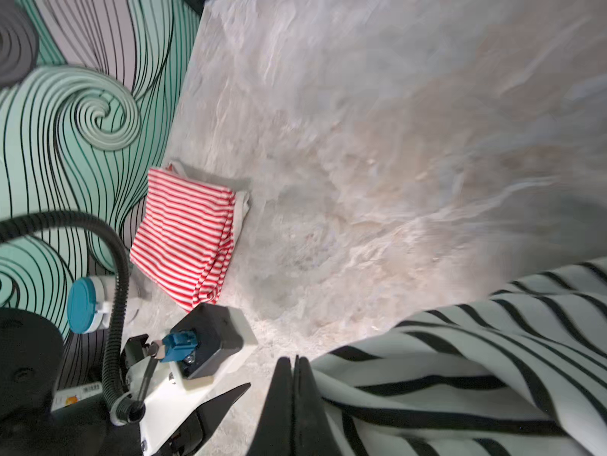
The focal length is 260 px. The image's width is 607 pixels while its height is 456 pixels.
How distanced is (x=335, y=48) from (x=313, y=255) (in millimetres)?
243

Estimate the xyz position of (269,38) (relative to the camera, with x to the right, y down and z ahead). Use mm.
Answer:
(-51, -265, 375)

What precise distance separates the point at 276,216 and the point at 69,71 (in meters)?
0.39

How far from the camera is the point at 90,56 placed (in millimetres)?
389

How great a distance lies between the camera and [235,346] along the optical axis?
15.6 cm

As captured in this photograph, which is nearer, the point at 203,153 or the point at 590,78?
the point at 590,78

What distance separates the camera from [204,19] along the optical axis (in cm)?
45.4

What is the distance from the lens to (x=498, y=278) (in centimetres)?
22.5

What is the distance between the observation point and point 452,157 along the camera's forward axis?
0.25 meters

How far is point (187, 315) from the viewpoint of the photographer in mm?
163

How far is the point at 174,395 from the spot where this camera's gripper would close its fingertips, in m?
0.11

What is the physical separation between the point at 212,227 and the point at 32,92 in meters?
0.32

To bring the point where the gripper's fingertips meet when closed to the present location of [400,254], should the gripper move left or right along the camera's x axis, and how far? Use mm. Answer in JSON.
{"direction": "right", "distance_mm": 102}

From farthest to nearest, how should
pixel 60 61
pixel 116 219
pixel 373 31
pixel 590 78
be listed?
pixel 116 219 > pixel 60 61 > pixel 373 31 > pixel 590 78

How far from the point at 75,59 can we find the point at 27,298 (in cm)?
37.4

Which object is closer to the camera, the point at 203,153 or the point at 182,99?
the point at 203,153

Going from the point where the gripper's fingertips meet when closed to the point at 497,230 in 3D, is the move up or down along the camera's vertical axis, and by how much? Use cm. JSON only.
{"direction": "up", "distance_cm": 4.7}

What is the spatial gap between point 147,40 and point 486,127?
547 mm

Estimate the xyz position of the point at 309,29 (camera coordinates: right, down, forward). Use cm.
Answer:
(0.7, -25.2, 34.3)

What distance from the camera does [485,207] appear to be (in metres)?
0.23

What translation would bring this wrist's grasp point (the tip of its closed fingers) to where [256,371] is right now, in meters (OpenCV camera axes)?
(-0.055, 0.122, 0.233)

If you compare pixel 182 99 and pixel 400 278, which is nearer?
pixel 400 278

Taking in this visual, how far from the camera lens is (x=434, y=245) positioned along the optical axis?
0.25 m

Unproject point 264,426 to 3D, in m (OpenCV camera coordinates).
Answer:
(-0.010, 0.047, 0.065)

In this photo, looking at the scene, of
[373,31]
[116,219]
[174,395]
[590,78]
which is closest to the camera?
[174,395]

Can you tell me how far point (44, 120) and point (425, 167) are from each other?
0.53 metres

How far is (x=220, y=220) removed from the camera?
1.163 feet
